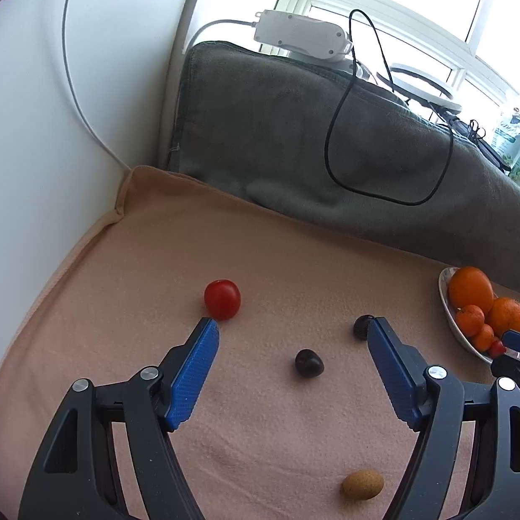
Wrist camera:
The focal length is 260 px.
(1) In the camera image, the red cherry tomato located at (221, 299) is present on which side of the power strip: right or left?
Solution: left
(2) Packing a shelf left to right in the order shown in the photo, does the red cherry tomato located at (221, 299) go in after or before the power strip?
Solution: before
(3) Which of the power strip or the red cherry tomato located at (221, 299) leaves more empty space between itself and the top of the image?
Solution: the red cherry tomato
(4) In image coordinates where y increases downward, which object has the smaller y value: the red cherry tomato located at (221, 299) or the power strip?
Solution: the power strip
